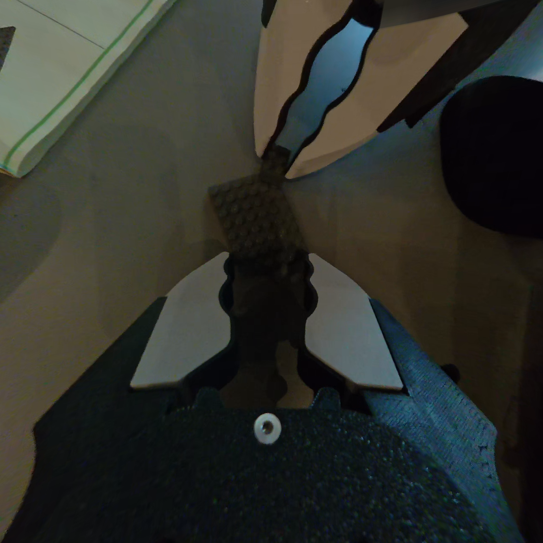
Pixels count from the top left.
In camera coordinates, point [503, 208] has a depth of 16.5 centimetres.
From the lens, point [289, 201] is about 16.0 centimetres away.
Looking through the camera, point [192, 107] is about 15.9 centimetres away.
